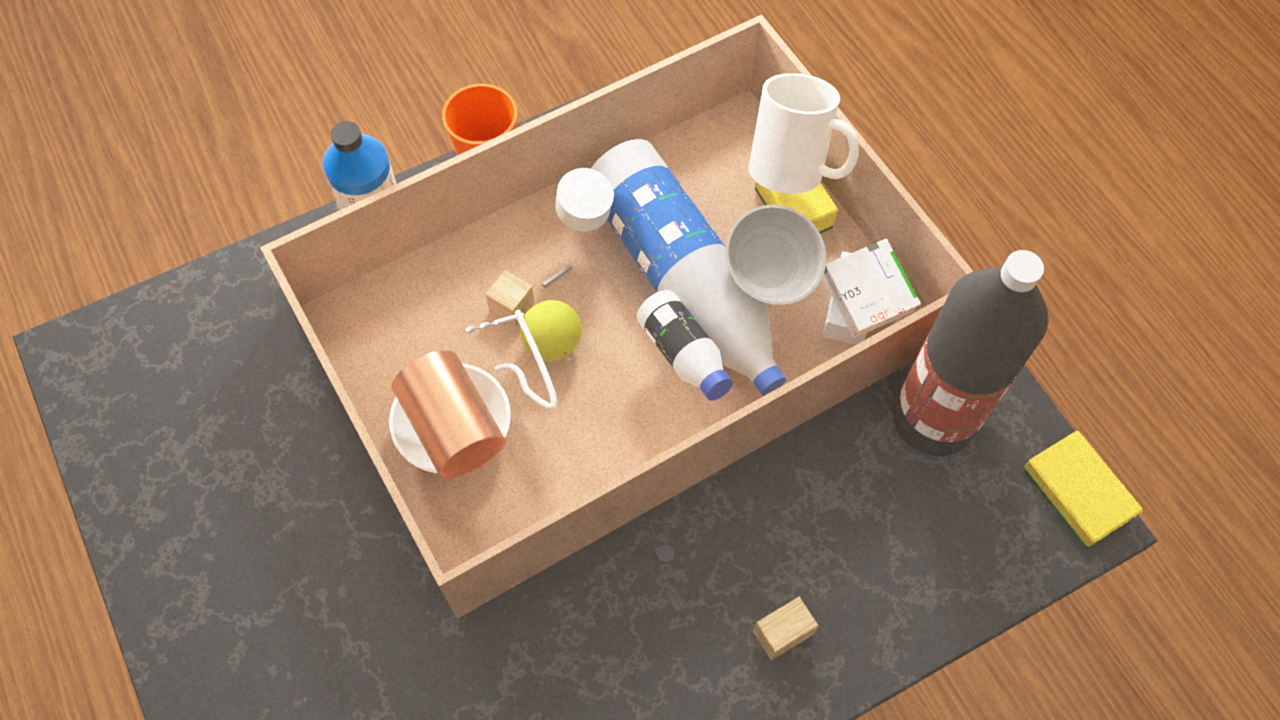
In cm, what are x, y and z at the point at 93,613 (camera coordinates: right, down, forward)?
(-89.9, 41.7, 192.6)

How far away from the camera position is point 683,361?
1142 millimetres

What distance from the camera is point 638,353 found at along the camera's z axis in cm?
125.5

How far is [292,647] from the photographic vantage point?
1.118m

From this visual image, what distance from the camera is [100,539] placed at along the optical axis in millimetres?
1162

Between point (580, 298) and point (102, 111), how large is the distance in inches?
61.26

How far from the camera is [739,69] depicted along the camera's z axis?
53.64 inches

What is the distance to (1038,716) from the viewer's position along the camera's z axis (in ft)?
6.129

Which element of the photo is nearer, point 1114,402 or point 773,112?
point 773,112

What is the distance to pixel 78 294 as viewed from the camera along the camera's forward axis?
7.175 feet

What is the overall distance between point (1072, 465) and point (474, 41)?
168.9cm

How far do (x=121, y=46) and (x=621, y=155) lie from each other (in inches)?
64.94

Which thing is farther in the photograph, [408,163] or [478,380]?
[408,163]

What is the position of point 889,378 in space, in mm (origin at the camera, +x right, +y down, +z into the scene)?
(266, 20, 1248)

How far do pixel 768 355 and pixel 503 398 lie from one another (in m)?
0.273

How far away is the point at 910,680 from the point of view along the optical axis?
1.109m

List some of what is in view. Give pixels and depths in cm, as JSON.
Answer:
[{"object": "mug", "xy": [448, 414], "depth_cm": 109.6}]

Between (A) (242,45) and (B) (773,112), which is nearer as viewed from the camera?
(B) (773,112)
